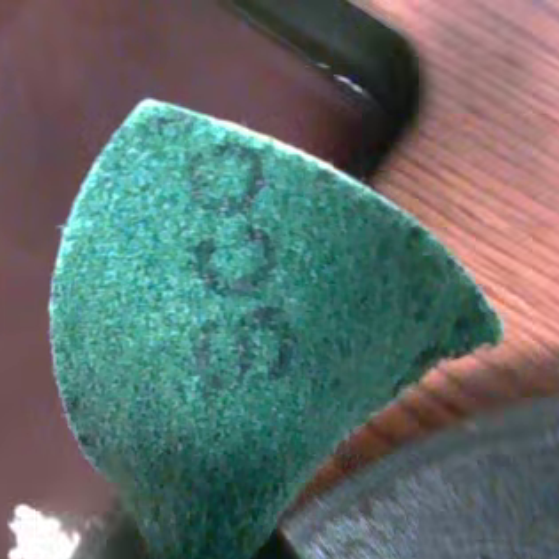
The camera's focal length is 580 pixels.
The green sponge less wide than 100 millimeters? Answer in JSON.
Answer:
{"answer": true}
